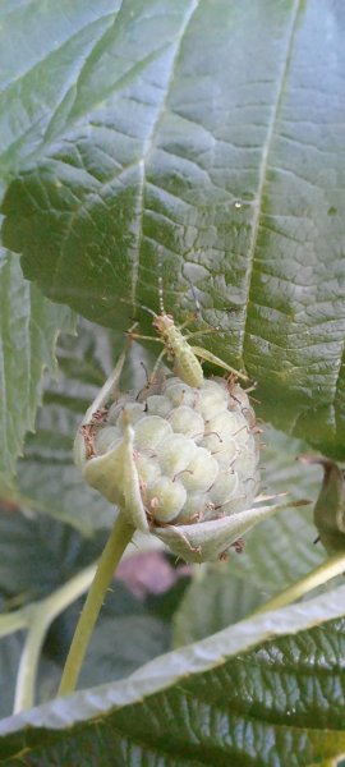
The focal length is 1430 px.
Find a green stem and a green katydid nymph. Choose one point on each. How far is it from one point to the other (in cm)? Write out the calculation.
Green stem: pixel (95, 602), depth ≈ 11.6 cm
Green katydid nymph: pixel (182, 347), depth ≈ 11.9 cm
Gap across the image ≈ 2.2 cm
Depth gap = 11.9 - 11.6 = 0.3 cm
Distance = sqrt(gap across the image^2 + depth gap^2) = sqrt(2.2^2 + 0.3^2) = 2.2 cm
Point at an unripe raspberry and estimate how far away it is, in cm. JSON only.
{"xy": [180, 464], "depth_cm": 11.1}
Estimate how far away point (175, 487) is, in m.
0.11
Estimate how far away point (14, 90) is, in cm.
11.7
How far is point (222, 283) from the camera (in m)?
0.12
